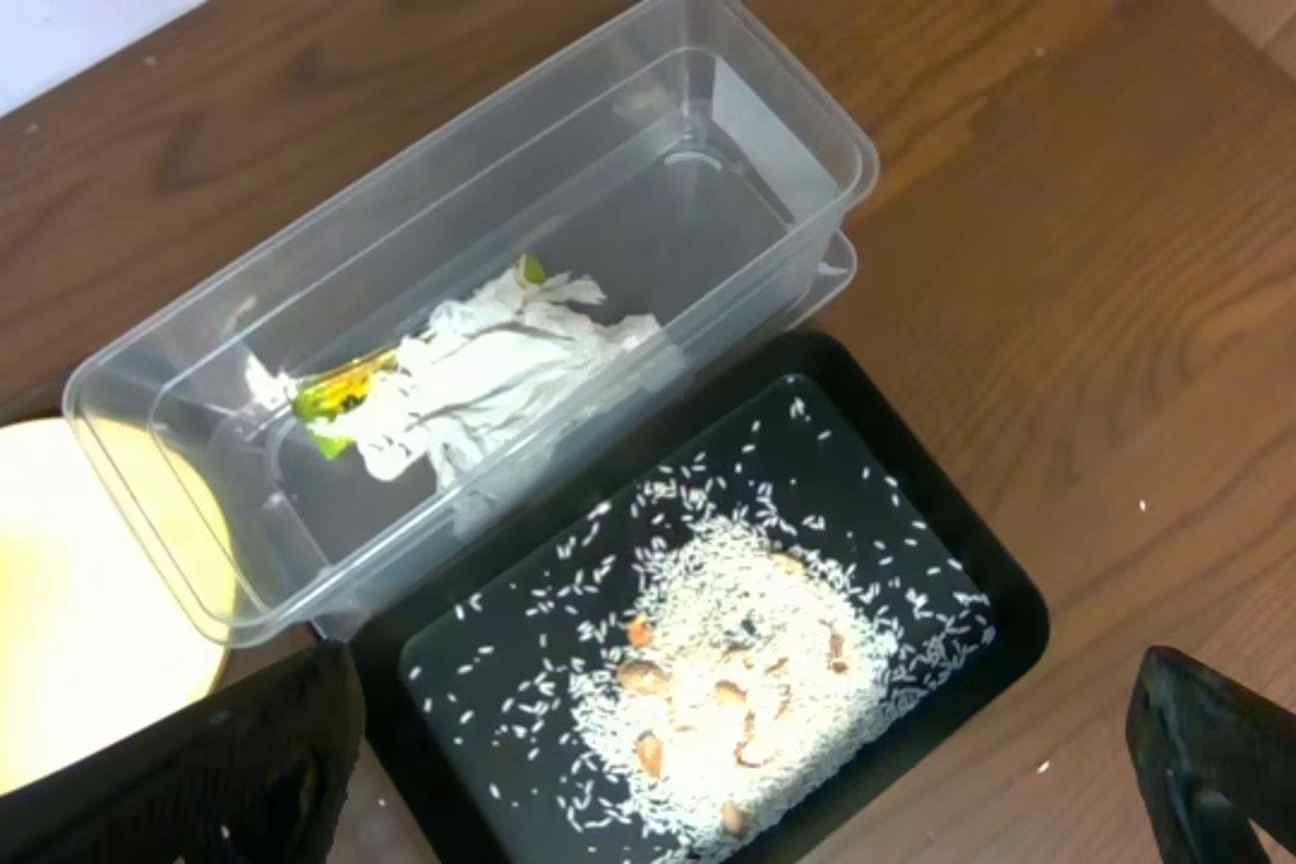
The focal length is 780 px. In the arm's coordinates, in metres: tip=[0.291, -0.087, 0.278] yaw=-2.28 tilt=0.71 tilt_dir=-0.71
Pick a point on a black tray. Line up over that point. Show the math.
Black tray: pixel (877, 481)
Spot straight below the gripper: (737, 671)
Offset right in the picture ≈ 0.071 m
Offset up in the picture ≈ 0.092 m
Picture right, in the arm's axes = (cos(yaw), sin(yaw)) = (cos(-2.28), sin(-2.28)) = (-0.651, -0.759)
Picture up, in the arm's axes = (-sin(yaw), cos(yaw)) = (0.759, -0.651)
Move = offset right · picture right + offset up · picture up = 0.071 · (-0.651, -0.759) + 0.092 · (0.759, -0.651) = (0.024, -0.114) m
New position = tip + move = (0.291, -0.087) + (0.024, -0.114) = (0.315, -0.201) m
Distance to move = √(0.024² + (-0.114)²) = 0.116 m
Lined up before the move (within 0.02 m)? 0.116 ≥ 0.02, so no
